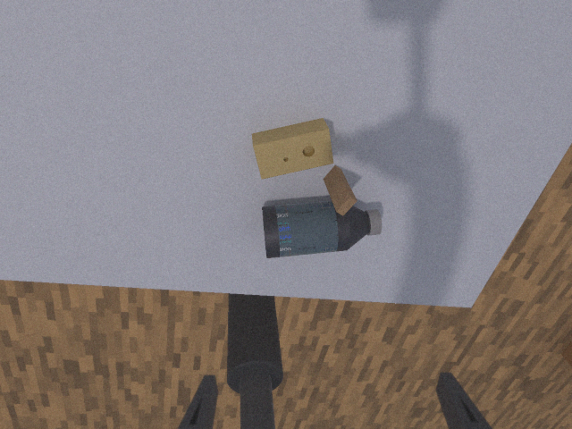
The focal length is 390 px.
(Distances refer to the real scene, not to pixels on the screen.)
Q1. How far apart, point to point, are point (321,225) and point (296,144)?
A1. 0.09 meters

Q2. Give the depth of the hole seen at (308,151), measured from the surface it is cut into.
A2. 0.01 meters

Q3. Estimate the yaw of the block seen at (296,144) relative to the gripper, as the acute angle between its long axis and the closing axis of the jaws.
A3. 9 deg

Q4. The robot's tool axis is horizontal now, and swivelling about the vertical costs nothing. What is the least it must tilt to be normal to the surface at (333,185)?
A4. 0 deg

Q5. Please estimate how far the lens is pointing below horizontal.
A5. 56 deg

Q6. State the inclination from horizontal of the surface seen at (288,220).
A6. 58 deg

